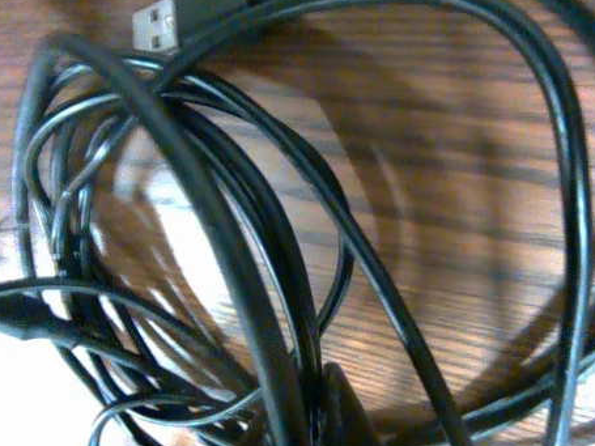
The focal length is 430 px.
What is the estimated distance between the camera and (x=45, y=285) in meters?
0.118

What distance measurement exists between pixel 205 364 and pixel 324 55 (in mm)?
88

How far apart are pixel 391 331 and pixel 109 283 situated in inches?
3.22

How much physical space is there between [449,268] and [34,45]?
0.382ft

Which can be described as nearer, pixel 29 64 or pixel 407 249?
pixel 407 249

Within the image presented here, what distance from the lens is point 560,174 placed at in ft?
0.236

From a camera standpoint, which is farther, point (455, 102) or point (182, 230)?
point (182, 230)

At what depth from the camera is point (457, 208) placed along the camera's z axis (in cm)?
8.3

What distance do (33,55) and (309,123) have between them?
78mm

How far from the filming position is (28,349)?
6.34 inches

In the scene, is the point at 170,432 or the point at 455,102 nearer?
the point at 455,102

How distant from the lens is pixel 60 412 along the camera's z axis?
0.548 feet

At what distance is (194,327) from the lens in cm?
11.9

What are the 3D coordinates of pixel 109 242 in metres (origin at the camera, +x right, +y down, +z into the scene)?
(-0.053, 0.006, 0.123)

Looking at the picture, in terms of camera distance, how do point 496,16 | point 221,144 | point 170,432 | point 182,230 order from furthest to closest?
point 170,432 → point 182,230 → point 221,144 → point 496,16

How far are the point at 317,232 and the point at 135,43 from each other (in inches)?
2.36

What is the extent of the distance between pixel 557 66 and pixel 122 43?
0.092m

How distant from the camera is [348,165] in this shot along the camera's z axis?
8.9 cm

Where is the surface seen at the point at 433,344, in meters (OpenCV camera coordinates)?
(0.031, 0.028, 0.094)

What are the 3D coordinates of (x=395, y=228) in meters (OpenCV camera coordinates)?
(0.021, 0.001, 0.089)

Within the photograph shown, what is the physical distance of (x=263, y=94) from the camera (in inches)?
3.59

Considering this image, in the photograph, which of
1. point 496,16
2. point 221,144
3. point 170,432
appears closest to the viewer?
point 496,16

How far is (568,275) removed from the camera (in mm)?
76
